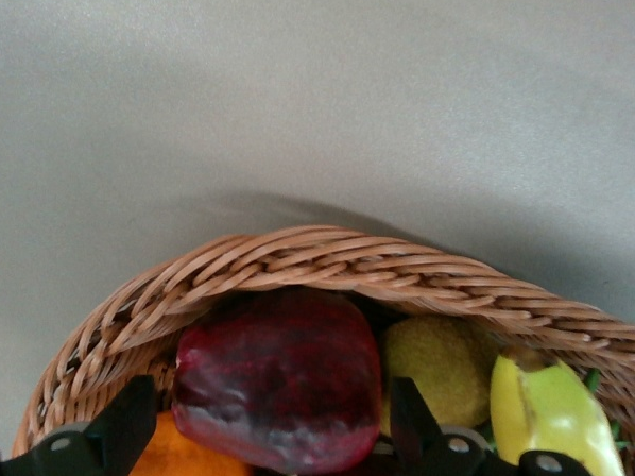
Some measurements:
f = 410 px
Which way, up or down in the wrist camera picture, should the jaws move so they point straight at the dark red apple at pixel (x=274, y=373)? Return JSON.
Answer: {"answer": "up"}
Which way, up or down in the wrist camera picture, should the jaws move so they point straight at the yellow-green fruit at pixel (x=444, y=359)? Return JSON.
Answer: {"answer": "up"}
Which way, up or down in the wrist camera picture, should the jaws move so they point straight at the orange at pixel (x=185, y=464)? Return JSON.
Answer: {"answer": "down"}
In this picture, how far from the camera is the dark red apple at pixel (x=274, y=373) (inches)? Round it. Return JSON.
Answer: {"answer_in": 5}
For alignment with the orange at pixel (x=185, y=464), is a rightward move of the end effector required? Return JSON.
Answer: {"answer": false}
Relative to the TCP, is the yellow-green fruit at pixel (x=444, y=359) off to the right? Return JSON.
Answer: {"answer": true}
